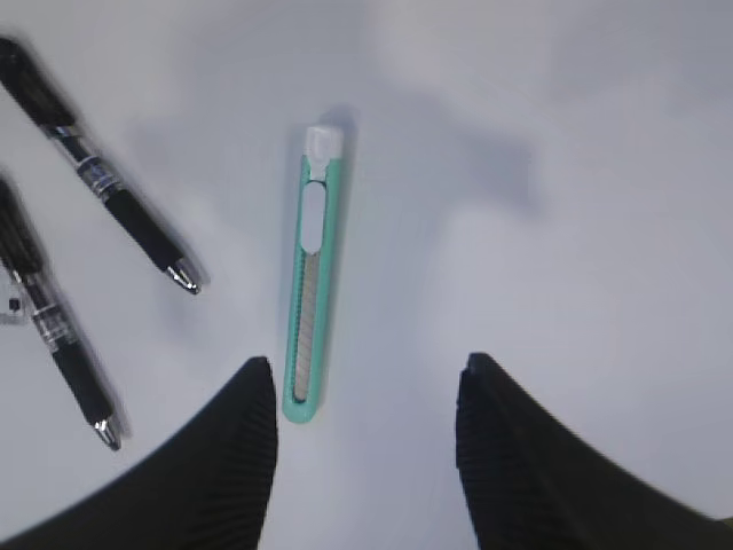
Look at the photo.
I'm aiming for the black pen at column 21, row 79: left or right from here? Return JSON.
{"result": "left"}
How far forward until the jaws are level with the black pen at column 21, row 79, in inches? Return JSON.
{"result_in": 6.0}
